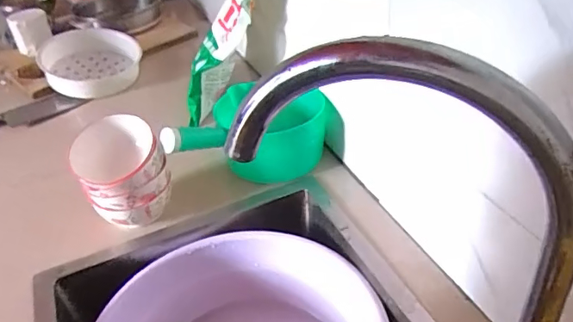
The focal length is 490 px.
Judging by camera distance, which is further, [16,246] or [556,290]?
[16,246]

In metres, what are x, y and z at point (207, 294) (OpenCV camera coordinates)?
(-0.119, 0.201, 0.751)

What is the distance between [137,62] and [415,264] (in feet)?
2.581

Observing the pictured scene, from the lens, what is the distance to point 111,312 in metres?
0.674

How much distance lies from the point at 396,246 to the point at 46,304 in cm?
45.7

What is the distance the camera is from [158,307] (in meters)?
0.725

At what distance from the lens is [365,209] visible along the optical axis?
2.336 ft

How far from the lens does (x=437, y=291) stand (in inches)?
23.47

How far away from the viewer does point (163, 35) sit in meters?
1.228

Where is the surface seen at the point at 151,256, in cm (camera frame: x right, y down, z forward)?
(-19.2, 13.5, 71.0)

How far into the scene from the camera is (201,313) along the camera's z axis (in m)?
0.761

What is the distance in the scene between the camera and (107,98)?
1056 mm

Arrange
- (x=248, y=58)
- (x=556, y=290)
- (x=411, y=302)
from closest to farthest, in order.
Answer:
(x=556, y=290), (x=411, y=302), (x=248, y=58)

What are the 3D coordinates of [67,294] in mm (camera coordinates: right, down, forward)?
(-297, 181, 682)

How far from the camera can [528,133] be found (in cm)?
25.8

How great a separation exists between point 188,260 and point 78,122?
19.04 inches

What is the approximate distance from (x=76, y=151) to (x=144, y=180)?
0.335 ft

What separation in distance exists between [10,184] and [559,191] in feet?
2.787

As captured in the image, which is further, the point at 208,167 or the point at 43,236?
the point at 208,167

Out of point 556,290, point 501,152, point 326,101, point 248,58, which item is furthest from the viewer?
point 248,58

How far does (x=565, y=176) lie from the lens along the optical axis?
0.852 feet

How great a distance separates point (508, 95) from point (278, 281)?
21.48 inches

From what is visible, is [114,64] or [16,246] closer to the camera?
[16,246]
